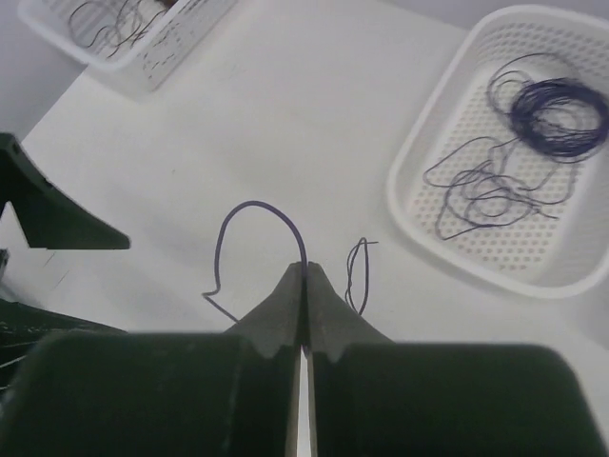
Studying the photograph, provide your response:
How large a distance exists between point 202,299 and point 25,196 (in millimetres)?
266

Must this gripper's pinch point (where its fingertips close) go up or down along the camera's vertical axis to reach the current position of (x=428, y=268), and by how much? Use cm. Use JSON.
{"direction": "down", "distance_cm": 2.6}

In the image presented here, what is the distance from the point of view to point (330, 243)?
1.641 ft

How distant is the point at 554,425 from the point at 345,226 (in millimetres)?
477

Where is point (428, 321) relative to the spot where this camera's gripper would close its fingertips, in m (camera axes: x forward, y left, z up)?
(0.301, -0.151, -0.089)

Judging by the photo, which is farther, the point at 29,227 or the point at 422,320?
the point at 422,320

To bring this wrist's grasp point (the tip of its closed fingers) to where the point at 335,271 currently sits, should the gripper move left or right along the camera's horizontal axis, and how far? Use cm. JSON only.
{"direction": "right", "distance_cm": 4.0}

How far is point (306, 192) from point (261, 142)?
0.114 metres

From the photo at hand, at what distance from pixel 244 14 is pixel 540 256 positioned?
2.017ft

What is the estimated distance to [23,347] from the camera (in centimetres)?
22.5

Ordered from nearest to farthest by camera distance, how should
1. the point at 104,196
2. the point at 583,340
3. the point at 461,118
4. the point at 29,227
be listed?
the point at 29,227 → the point at 583,340 → the point at 461,118 → the point at 104,196

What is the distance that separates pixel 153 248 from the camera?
1.760 feet

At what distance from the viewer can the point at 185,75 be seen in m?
0.634

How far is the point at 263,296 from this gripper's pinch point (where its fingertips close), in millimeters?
352

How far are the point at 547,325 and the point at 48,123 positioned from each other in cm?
82.4

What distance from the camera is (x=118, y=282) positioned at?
0.528 m

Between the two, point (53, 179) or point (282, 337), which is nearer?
point (282, 337)

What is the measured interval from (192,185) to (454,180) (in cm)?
37.6

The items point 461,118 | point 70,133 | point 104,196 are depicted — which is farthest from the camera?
point 70,133

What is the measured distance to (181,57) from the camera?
24.92 inches

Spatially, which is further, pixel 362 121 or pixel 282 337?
pixel 362 121

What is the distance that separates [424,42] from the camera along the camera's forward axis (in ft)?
1.906

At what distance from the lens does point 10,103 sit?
655 mm

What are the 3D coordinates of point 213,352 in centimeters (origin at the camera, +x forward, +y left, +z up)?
(3.4, 0.8, -1.1)

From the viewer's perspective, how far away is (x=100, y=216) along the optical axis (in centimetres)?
56.8

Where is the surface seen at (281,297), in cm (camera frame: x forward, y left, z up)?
(10.5, 0.7, -1.8)

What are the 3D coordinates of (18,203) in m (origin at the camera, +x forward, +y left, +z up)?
(0.276, 0.215, 0.023)
